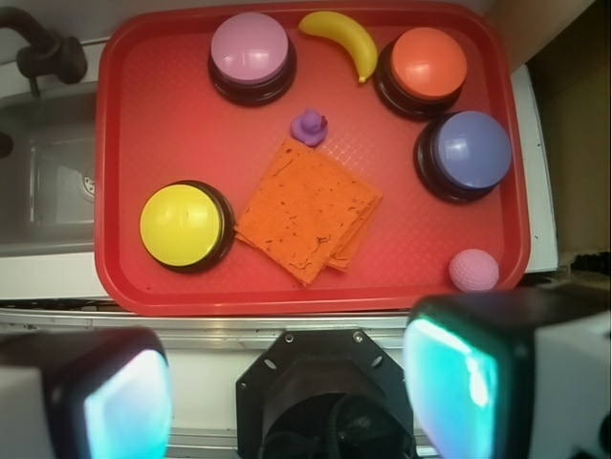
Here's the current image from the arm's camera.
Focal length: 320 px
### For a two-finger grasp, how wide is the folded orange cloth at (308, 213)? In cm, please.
10.4 cm.

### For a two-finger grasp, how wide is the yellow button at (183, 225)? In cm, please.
7.9 cm.

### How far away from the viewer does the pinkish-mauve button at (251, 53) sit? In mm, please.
275 mm.

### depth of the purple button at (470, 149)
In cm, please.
26.8 cm.

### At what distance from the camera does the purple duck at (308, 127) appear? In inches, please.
11.1 in.

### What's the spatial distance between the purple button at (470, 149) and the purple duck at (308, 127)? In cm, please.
14.4 cm.

